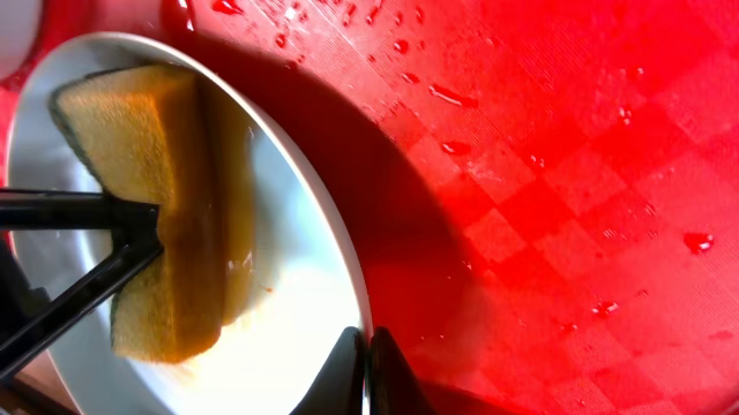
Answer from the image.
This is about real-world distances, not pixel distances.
Please give distance of the point at 633,375 from the point at 295,197. A rough figure will do.
Answer: Approximately 10 cm.
Please determine how far apart the point at 249,220 and the point at 682,174 are. A rough figure will do.
Answer: Approximately 12 cm.
Okay, the point at 682,174 versus the point at 209,104: which one's closer to the camera?
Answer: The point at 682,174.
Tell me how far into the scene the point at 633,375 sits, measured from the camera. A rough figure will do.
Answer: Approximately 9 cm.
